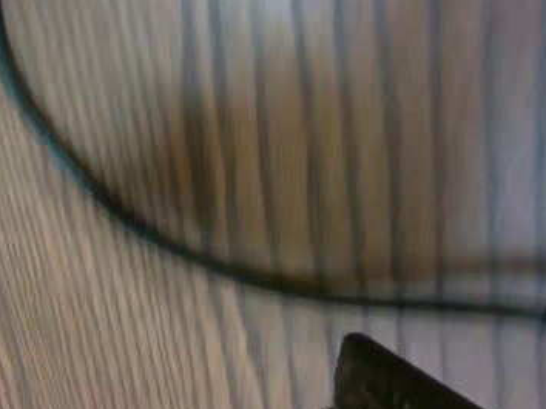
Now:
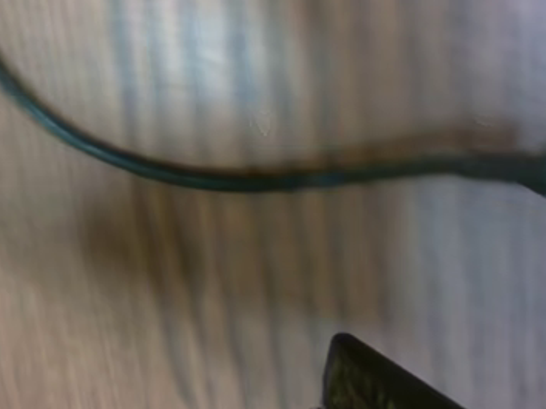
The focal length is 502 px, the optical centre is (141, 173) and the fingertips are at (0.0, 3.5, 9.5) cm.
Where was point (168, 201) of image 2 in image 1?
[243, 298]
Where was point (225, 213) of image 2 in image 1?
[298, 315]
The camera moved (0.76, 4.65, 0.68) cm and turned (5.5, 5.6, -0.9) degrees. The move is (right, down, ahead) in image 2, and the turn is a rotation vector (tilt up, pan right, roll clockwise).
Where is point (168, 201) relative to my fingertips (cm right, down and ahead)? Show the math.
Match in image 1: (243, 298)
Lens distortion: small
With the camera's turn undone = (243, 298) rotated by (-5.5, -5.6, 0.9) degrees = (193, 350)
Shift in y = 350 - 201 = 149 px
Pixels from centre = 350 - 173 = 177 px
Depth = (focal length × move down - pixels from centre × move ahead) / shift = (502 × 4.65 - 177 × 0.68) / 149 = (2334.3 - 120.36) / 149 = 2213.94 / 149 = 14.9 cm
Right of the camera = (x - centre x) × depth / focal length = (168 - 141) × 14.9 / 502 = 0.8 cm
Down from the camera = (y - centre y) × depth / focal length = (201 - 173) × 14.9 / 502 = 0.8 cm
Offset = (right, down, depth) - fingertips = (0.8, 0.8, 14.9) - (0.0, 3.5, 9.5) = (0.8, -2.7, 5.4) cm
Would the fingertips close on that exact spot? no
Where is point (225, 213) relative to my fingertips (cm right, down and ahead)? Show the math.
Match in image 1: (298, 315)
Lens distortion: small
With the camera's turn undone = (298, 315) rotated by (-5.5, -5.6, 0.9) degrees = (247, 366)
Shift in y = 366 - 213 = 153 px
Pixels from centre = 366 - 173 = 193 px
Depth = (focal length × move down - pixels from centre × move ahead) / shift = (502 × 4.65 - 193 × 0.68) / 153 = (2334.3 - 131.24) / 153 = 2203.06 / 153 = 14.4 cm
Right of the camera = (x - centre x) × depth / focal length = (225 - 141) × 14.4 / 502 = 2.4 cm
Down from the camera = (y - centre y) × depth / focal length = (213 - 173) × 14.4 / 502 = 1.1 cm
Offset = (right, down, depth) - fingertips = (2.4, 1.1, 14.4) - (0.0, 3.5, 9.5) = (2.4, -2.4, 4.9) cm
Would the fingertips close on that exact spot? no
